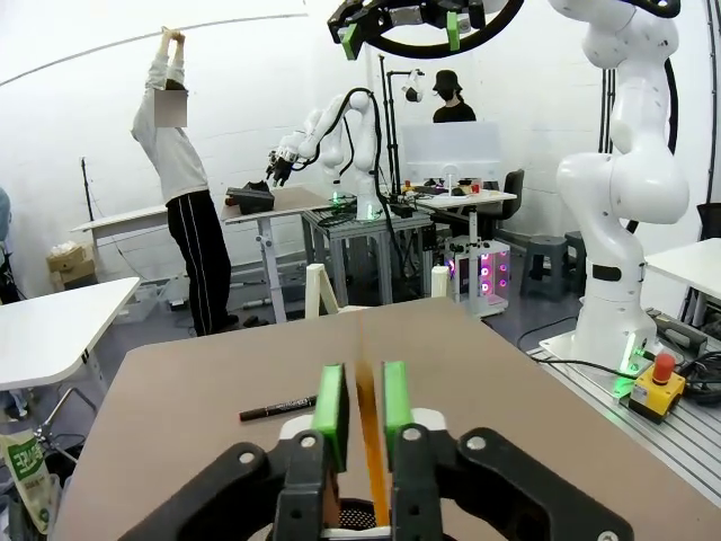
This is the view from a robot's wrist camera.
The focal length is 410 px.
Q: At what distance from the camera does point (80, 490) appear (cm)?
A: 32.1
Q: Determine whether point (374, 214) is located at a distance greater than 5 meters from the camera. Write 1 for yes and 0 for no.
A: 0
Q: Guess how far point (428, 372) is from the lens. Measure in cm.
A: 53.1
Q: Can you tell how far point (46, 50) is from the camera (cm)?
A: 279.8
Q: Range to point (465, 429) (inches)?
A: 16.2
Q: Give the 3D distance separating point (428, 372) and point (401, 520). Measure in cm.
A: 46.6
